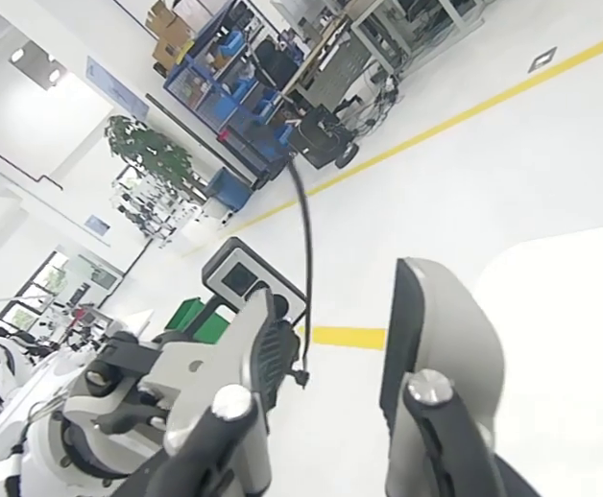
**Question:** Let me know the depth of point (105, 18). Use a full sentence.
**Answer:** The depth of point (105, 18) is 181.1 inches.

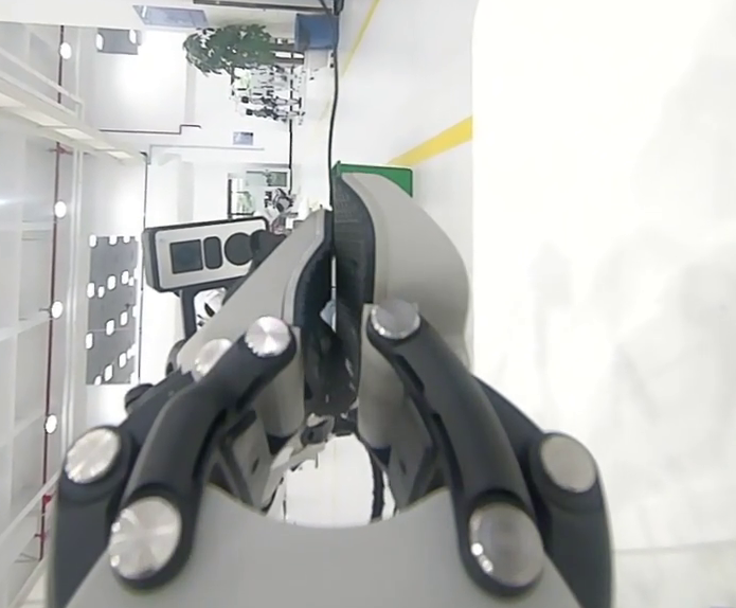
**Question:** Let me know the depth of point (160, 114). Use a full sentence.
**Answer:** The depth of point (160, 114) is 253.0 inches.

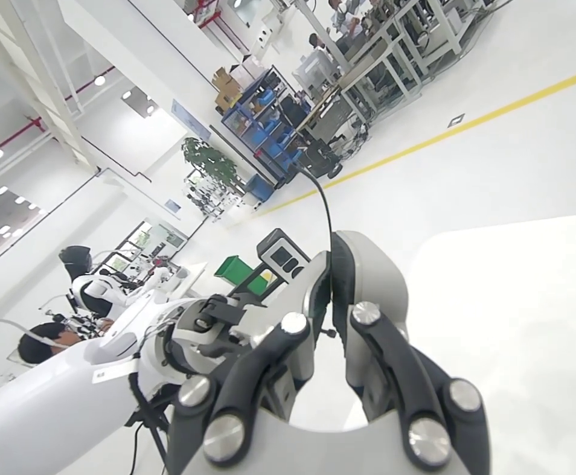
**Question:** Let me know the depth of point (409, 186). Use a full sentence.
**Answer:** The depth of point (409, 186) is 79.2 inches.

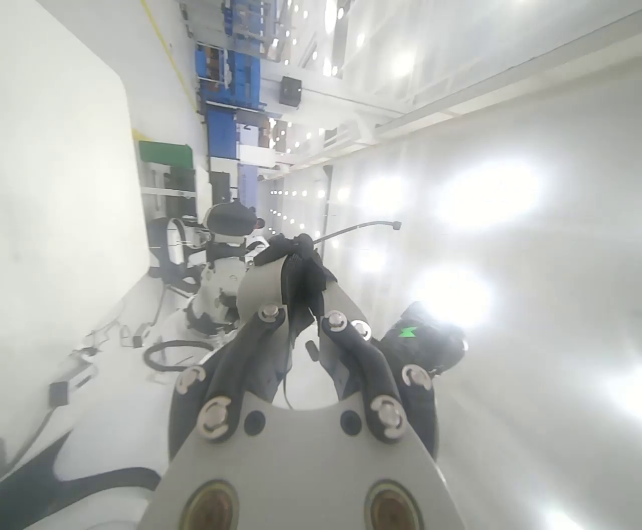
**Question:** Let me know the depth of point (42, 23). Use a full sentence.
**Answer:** The depth of point (42, 23) is 14.8 inches.

